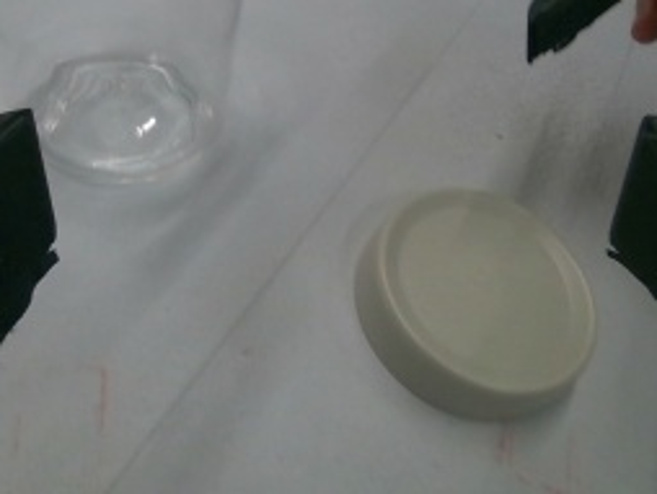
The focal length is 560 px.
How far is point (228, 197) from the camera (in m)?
0.222
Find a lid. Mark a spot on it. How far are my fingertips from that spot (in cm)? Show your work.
Where the fingertips would meet: at (322, 159), depth ≈ 10.8 cm
Lid: at (477, 301), depth ≈ 19.3 cm
Forward = object depth - fingertip depth = 19.3 - 10.8 = 8.5 cm
Right of the fingertips ≈ 5.7 cm
Down from the fingertips ≈ 4.5 cm
Straight-line distance = √(forward² + right² + down²) = √(8.5² + 5.7² + 4.5²) = 11.2 cm
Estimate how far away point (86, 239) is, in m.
0.198
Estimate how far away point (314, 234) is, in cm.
21.9
